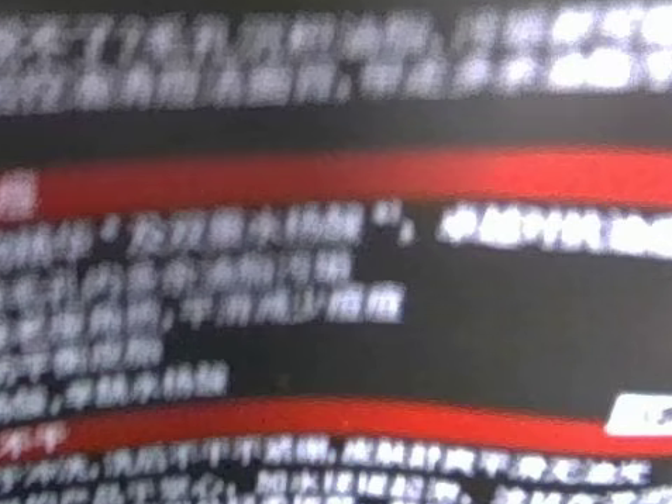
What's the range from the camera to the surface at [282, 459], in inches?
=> Depth: 2.5 inches.
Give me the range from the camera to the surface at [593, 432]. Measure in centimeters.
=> It's about 6.5 centimeters away.
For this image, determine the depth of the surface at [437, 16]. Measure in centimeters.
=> Roughly 4.3 centimeters from the viewpoint.
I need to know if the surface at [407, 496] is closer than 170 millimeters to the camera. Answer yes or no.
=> yes
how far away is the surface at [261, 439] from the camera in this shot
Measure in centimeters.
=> About 6.2 centimeters.
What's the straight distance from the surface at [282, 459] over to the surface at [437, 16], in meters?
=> Just about 0.034 meters.
